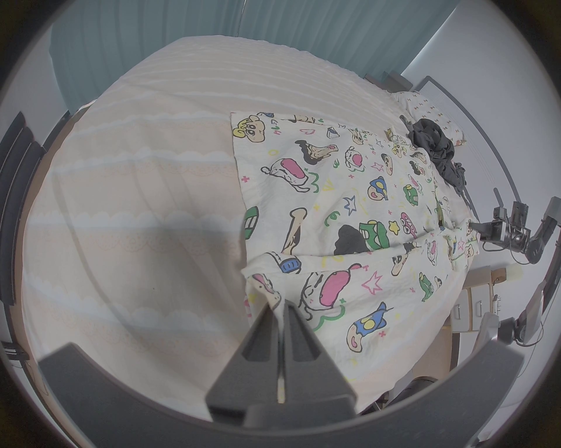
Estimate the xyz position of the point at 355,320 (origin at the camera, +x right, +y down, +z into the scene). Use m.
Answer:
(0.061, 0.078, 0.102)

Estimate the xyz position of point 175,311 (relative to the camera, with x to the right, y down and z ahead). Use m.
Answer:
(-0.075, 0.063, 0.086)

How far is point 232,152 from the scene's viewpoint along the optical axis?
0.152 meters

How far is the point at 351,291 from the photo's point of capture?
0.108m

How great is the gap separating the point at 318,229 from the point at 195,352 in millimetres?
145

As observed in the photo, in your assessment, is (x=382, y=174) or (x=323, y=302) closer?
(x=323, y=302)

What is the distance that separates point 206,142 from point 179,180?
58mm

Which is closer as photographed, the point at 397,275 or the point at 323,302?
the point at 323,302

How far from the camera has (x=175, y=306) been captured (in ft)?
0.286

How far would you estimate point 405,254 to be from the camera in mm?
138

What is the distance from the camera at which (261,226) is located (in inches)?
4.15

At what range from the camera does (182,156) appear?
0.134 m

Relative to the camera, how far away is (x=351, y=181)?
0.599 feet

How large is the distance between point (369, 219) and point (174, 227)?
8.15 inches

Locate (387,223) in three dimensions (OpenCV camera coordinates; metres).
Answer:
(0.147, 0.000, 0.182)

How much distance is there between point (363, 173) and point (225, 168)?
18.9cm

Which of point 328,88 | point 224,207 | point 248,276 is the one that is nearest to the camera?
point 248,276

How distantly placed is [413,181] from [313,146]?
29.4cm

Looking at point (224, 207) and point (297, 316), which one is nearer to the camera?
point (297, 316)

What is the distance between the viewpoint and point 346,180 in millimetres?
181

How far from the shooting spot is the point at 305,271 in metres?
0.103

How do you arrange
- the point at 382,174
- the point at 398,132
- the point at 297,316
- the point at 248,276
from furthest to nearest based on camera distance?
1. the point at 398,132
2. the point at 382,174
3. the point at 248,276
4. the point at 297,316

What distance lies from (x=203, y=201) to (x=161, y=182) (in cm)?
5.0
